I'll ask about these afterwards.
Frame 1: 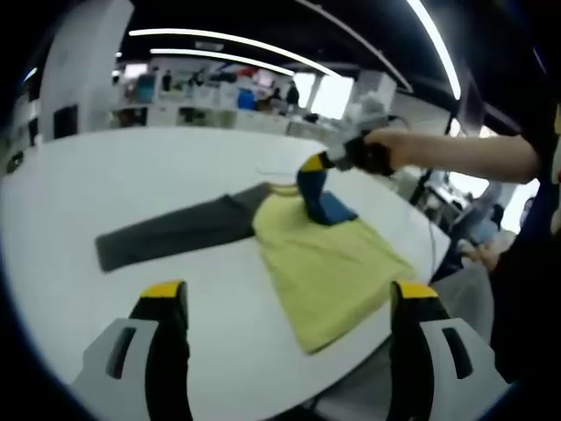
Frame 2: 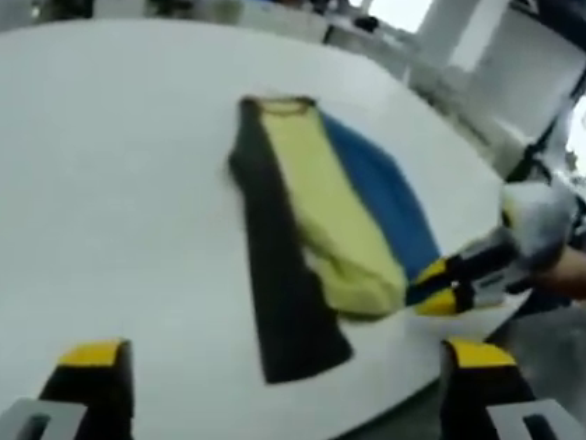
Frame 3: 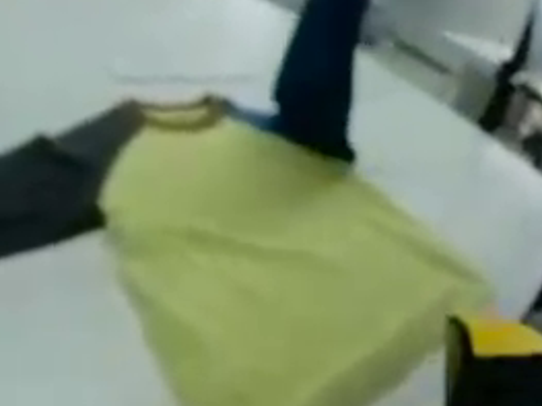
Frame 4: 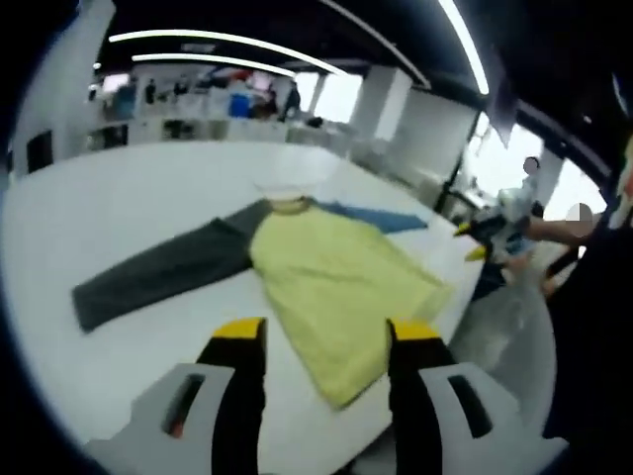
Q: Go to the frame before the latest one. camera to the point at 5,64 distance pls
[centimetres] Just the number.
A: 51.2
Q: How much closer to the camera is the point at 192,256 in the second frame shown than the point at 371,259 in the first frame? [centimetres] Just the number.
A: 12.1
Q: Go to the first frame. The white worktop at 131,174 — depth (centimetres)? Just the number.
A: 38.6
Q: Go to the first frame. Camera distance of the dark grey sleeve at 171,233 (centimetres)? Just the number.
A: 28.9
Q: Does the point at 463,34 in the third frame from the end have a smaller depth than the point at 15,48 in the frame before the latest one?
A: no
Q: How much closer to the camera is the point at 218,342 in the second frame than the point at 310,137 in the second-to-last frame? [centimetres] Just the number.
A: 33.6
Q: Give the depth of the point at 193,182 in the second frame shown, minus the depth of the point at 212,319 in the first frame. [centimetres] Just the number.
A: 13.5
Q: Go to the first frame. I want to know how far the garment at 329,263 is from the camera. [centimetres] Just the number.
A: 34.5
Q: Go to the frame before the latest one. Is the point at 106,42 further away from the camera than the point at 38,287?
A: yes
